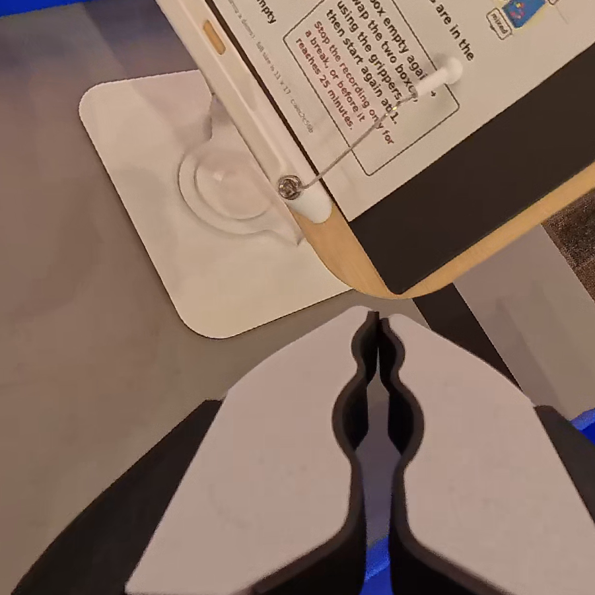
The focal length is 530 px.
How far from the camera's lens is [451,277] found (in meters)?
0.250

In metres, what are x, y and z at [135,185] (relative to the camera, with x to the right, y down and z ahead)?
(-0.116, -0.081, 0.436)

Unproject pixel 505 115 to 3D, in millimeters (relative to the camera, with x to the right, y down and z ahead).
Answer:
(95, -80, 234)

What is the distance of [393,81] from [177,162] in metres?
0.239

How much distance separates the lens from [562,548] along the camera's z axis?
0.207ft

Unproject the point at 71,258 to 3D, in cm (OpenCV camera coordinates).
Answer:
(-15.2, -2.4, 40.6)

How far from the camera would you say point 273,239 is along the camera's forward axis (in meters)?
0.446

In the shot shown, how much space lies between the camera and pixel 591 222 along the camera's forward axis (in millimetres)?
1702

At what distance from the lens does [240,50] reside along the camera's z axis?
291mm

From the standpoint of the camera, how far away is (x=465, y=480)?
2.96 inches

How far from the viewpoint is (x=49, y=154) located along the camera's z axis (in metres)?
0.433

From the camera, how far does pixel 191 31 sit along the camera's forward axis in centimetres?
27.5

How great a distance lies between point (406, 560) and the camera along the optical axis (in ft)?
0.220
